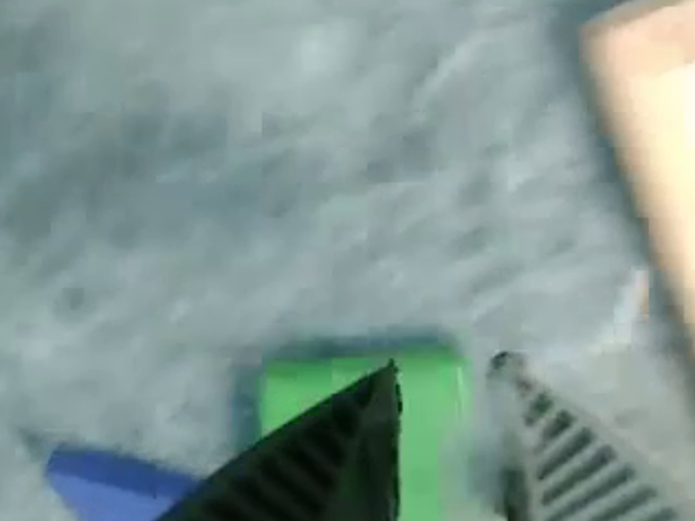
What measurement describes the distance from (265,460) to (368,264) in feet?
0.193

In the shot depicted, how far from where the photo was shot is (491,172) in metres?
0.153

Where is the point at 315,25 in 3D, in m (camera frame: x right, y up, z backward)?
(-0.005, 0.034, -0.145)

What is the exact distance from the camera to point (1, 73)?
15.4cm

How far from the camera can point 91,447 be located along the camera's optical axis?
0.613 feet

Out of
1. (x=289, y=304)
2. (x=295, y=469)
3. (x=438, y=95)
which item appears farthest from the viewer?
(x=289, y=304)

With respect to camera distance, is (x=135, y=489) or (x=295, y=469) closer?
(x=295, y=469)

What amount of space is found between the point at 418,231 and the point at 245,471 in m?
0.062

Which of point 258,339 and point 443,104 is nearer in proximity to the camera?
point 443,104

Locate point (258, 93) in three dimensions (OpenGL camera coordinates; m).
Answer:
(-0.013, 0.025, -0.151)

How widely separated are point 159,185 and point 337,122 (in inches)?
1.21

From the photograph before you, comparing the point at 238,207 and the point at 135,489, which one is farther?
the point at 135,489

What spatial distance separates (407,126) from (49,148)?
5.6 centimetres

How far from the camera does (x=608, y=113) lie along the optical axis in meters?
0.146

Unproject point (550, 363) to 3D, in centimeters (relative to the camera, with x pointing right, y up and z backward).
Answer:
(3.5, -1.8, -16.8)

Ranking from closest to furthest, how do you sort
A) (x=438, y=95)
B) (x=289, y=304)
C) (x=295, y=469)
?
(x=295, y=469) < (x=438, y=95) < (x=289, y=304)

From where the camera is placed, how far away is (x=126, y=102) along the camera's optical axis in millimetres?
154

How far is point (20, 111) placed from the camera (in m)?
0.157

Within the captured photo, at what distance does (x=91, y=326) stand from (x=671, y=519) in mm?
110

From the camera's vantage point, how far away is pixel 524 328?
165 mm

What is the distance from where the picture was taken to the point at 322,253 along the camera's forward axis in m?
0.163

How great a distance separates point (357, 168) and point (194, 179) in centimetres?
2.6

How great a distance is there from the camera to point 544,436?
10.9cm
